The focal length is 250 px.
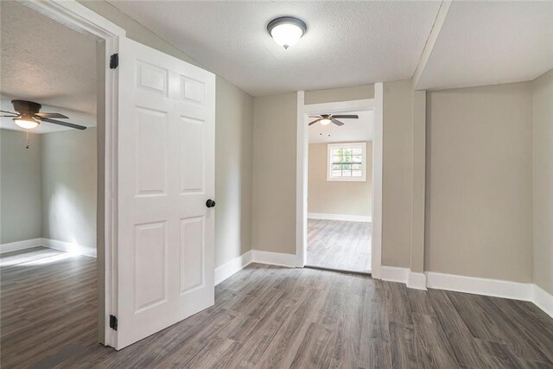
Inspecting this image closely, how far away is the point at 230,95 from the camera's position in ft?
10.7

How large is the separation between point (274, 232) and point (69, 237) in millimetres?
4028

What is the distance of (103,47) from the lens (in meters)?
1.81

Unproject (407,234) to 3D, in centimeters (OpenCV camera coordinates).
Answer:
(158, 60, 306)

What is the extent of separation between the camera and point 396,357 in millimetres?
1753

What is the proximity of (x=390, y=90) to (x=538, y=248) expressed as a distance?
2.25 meters

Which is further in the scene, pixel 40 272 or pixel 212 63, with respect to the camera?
pixel 40 272

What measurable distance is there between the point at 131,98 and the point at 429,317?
9.94ft

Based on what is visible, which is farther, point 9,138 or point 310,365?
point 9,138

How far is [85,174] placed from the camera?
4.67 m

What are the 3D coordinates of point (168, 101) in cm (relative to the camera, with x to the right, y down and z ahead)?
(-87, -67, 205)

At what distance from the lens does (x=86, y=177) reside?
464cm

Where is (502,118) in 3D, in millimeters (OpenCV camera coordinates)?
(2418, -703, 2717)

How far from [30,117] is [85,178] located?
1.49 m

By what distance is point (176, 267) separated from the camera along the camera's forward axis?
2.13 meters

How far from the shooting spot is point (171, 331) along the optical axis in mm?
2018

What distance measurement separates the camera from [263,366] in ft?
5.42

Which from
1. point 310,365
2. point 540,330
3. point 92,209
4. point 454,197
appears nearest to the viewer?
point 310,365

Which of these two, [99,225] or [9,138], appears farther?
[9,138]

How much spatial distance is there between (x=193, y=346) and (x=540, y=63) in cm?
372

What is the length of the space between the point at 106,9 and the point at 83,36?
0.43 metres

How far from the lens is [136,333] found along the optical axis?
187cm

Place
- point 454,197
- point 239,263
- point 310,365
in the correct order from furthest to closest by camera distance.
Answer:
point 239,263 > point 454,197 > point 310,365
